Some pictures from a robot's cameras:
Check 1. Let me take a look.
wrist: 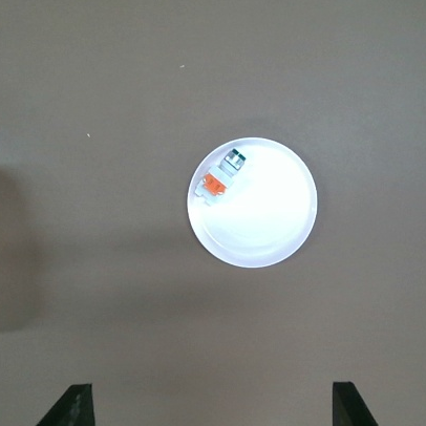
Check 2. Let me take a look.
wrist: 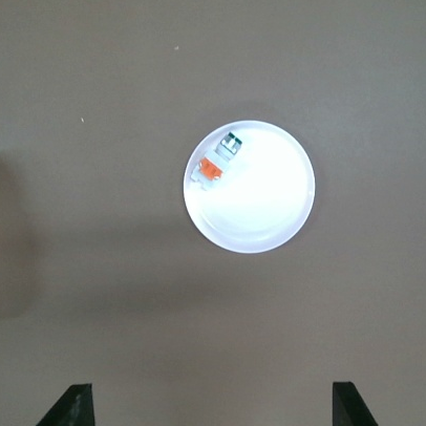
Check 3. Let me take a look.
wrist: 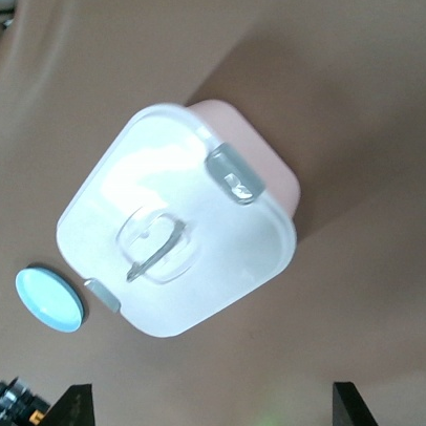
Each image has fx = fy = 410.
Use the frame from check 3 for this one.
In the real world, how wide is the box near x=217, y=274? 12.9 inches
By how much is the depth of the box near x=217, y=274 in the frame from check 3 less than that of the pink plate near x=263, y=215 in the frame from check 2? 3.3 inches
